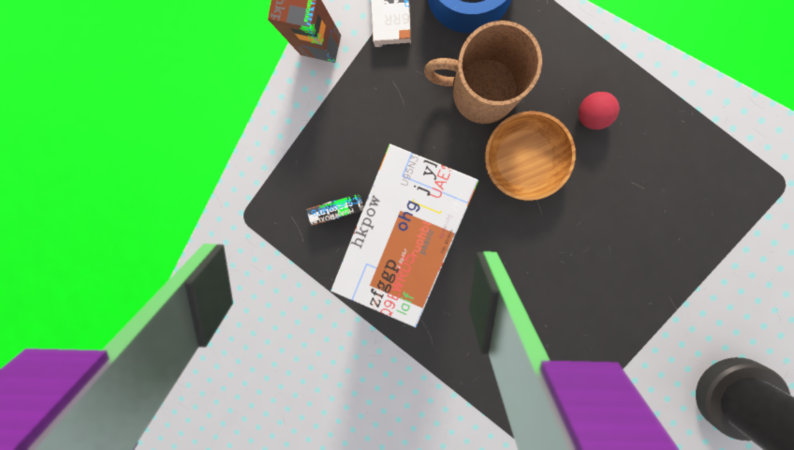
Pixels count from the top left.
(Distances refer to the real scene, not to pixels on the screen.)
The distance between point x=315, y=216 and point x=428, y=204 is 8.0 inches.
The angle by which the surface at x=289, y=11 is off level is 0°.
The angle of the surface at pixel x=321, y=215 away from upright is 90°.
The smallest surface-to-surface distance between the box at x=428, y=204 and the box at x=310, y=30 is 5.7 inches.
